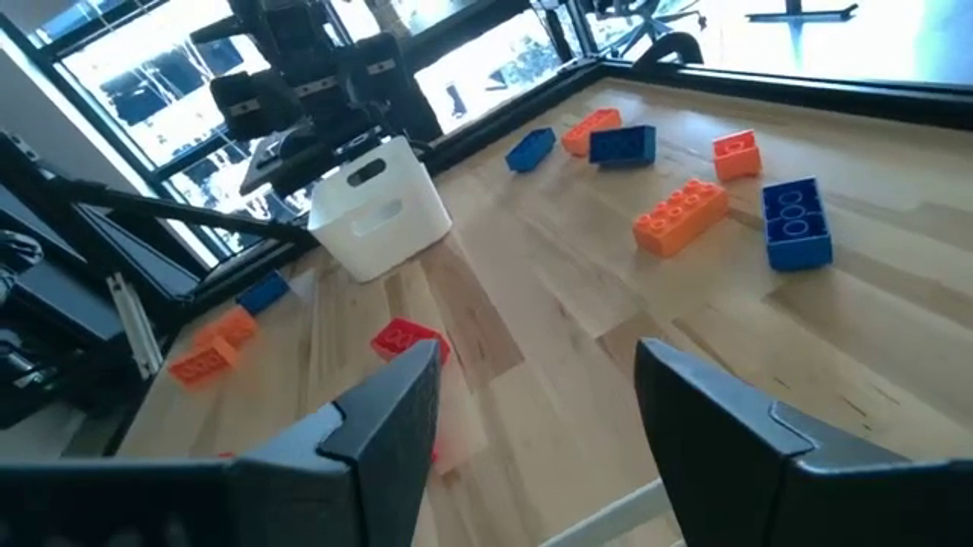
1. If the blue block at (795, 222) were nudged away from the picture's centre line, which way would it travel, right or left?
Right.
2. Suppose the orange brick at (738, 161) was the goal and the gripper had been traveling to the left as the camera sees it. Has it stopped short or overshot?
Overshot.
